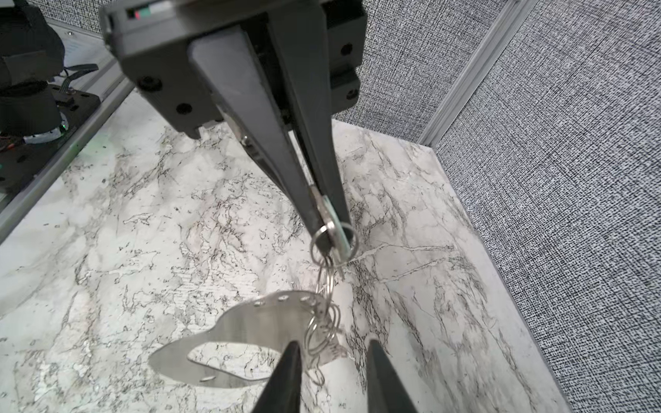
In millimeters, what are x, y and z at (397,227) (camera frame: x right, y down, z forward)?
(124, 37, 483)

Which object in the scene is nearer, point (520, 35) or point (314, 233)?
point (314, 233)

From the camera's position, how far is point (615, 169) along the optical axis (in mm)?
393

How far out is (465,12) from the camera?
0.58m

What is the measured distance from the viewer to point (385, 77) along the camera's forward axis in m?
0.67

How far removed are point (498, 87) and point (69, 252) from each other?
81.5cm

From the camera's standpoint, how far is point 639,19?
0.39 metres

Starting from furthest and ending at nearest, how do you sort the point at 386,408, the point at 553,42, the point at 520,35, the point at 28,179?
the point at 520,35, the point at 553,42, the point at 28,179, the point at 386,408

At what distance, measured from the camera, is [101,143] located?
0.38m

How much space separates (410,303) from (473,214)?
343 millimetres

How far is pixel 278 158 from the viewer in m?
0.09

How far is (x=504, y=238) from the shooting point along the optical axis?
54.1 centimetres

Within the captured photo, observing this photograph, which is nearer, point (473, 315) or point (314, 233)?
point (314, 233)

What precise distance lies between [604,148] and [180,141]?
0.69 meters

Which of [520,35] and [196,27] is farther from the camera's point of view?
[520,35]

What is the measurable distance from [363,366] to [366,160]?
0.40m

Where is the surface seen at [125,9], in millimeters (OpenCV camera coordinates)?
(-71, -64, 91)

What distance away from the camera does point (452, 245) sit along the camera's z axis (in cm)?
50.6

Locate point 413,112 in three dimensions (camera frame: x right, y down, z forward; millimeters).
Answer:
(238, -255, 747)

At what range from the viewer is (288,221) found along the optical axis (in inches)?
16.03

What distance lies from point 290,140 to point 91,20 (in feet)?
2.35

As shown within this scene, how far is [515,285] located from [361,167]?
377 mm

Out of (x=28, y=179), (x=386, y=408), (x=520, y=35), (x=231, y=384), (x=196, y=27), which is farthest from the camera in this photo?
(x=520, y=35)
